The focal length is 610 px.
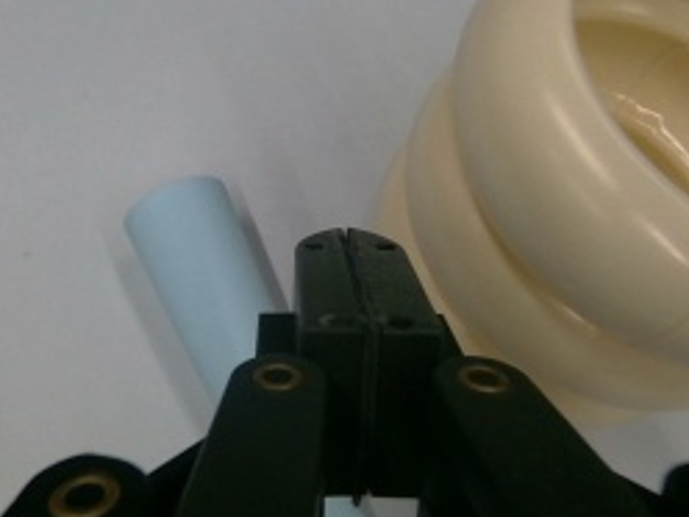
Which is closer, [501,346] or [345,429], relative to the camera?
[345,429]

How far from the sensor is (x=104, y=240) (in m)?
0.18

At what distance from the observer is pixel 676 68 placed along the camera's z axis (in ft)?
0.54

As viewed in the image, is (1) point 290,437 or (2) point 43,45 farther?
(2) point 43,45

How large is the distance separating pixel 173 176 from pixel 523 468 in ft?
0.52

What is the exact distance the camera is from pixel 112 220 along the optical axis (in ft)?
0.59

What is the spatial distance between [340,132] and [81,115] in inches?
3.43

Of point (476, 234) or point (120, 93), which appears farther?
point (120, 93)

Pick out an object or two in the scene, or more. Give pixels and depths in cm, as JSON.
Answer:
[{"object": "pale blue handle", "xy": [201, 265], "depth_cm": 15.0}]

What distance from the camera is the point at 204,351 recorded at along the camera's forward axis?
0.15m

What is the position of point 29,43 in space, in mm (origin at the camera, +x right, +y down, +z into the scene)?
(-110, -75, 197)

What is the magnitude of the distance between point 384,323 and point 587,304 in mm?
52

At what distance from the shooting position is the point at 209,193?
161 mm

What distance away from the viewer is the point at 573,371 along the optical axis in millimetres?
135

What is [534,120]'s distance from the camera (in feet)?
0.34

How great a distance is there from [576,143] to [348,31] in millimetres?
149

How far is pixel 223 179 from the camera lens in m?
0.19

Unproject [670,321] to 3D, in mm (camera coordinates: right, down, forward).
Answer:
(52, 10, 104)
